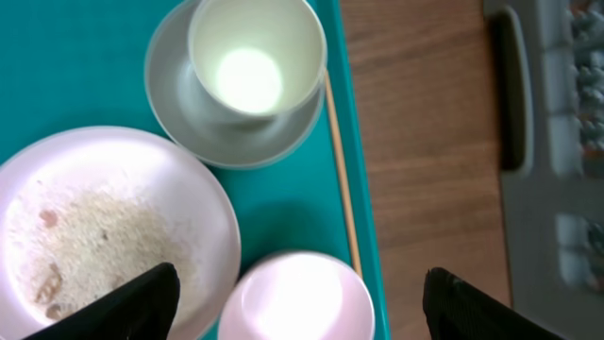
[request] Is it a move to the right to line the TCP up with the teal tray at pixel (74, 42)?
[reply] No
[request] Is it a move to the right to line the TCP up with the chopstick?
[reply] Yes
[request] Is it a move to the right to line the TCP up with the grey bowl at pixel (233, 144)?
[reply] No
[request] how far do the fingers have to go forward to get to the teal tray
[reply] 18.0 centimetres forward.
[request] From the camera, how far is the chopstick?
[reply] Roughly 27.6 centimetres from the viewpoint.
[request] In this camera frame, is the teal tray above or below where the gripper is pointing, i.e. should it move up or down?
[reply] Shift up, then it points at the teal tray.
